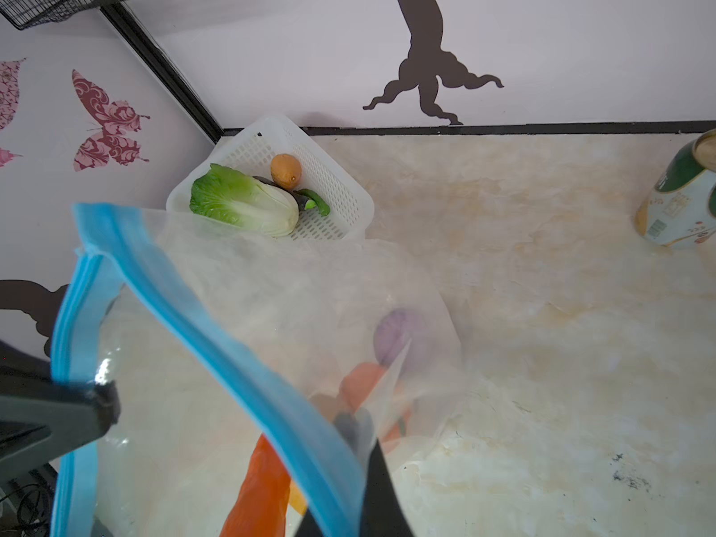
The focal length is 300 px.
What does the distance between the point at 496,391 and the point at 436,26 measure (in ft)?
1.596

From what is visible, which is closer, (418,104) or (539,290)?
(539,290)

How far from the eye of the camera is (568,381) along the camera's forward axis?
333 millimetres

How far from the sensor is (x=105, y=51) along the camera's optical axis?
0.581 m

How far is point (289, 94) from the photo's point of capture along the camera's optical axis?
636mm

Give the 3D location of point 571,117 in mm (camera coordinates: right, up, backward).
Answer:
(344, 229, -482)

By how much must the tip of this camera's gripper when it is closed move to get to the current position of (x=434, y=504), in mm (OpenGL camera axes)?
(83, -183, -229)

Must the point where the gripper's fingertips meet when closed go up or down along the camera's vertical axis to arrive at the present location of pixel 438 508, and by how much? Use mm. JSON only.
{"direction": "down", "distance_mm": 185}

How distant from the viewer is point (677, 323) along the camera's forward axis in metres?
0.325

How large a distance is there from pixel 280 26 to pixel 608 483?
73.5 cm

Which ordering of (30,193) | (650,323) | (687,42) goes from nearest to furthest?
(650,323), (687,42), (30,193)

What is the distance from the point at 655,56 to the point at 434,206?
329 millimetres

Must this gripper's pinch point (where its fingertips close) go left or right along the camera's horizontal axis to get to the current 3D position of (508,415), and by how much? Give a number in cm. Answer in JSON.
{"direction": "right", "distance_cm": 16.6}

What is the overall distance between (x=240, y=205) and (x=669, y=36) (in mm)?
619

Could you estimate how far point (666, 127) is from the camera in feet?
1.406

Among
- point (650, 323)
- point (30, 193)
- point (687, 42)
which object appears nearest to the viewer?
point (650, 323)

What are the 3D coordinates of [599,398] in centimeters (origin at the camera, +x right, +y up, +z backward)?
(24.7, -12.3, -31.9)

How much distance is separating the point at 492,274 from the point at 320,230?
0.281m

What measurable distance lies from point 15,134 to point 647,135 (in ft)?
3.294

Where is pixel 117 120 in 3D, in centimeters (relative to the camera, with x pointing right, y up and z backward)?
(-51.9, 30.0, -62.1)

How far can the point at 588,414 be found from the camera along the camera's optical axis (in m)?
0.317

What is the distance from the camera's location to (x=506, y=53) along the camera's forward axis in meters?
0.444

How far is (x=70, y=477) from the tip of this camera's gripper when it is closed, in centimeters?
13.1

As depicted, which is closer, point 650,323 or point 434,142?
point 650,323

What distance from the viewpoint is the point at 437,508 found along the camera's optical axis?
323 millimetres

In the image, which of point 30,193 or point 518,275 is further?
point 30,193

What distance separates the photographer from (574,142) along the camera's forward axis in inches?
17.67
